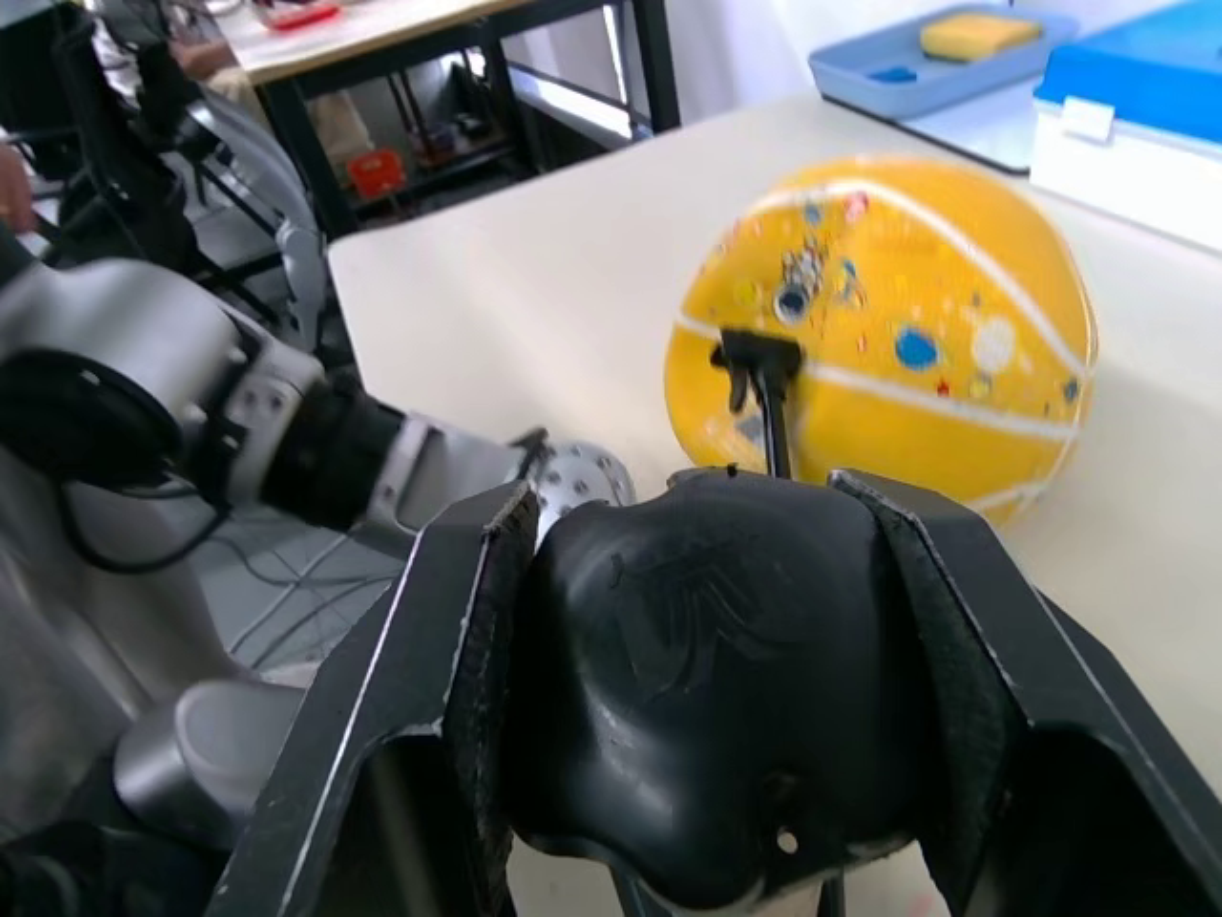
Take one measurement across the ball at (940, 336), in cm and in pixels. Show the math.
Real size ≈ 15.8 cm
Edge pixels: (691, 288), (1092, 366)
Size in pixels = √((1092 - 691)² + (366 - 288)²) = 409 px
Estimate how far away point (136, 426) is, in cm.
25.8
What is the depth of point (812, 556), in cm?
7.3
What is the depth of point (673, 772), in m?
0.06
